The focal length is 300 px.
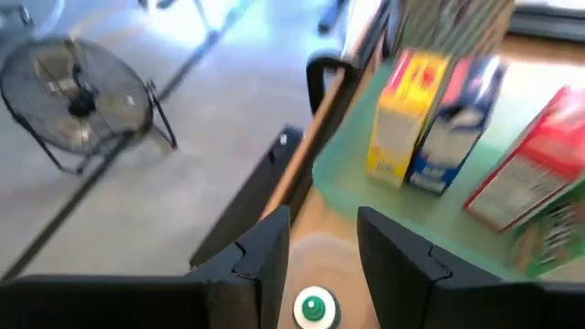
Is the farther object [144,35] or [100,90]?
[144,35]

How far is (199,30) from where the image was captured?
6.742 feet

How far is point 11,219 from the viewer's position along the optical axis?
1.40 meters

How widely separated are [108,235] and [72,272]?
0.617ft

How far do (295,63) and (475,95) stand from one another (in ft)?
5.37

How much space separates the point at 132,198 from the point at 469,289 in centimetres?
154.6

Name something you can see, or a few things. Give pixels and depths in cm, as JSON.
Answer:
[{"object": "green-capped bottle", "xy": [313, 309], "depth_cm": 18.7}]

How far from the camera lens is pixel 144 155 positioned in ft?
4.93

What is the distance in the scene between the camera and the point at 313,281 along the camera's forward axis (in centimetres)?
29.0

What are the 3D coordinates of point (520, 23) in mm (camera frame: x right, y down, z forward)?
(332, -213, 432)

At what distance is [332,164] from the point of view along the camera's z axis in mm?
333

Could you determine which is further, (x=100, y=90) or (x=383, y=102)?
(x=100, y=90)

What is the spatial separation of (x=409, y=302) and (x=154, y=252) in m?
1.33

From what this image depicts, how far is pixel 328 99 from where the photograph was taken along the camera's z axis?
15.70 inches

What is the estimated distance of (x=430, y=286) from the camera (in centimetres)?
5.8

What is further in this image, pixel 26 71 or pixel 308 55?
pixel 308 55

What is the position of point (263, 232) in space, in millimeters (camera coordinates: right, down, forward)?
(-9, 18, 81)

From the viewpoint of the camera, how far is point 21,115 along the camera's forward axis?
1.20 meters
